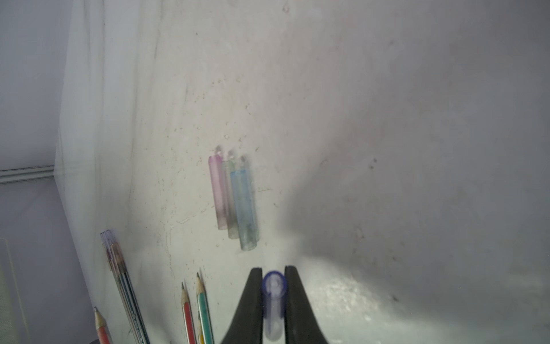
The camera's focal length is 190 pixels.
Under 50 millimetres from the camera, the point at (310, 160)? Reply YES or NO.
NO
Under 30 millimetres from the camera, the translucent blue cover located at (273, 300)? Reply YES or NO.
NO
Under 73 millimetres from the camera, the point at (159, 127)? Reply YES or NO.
NO
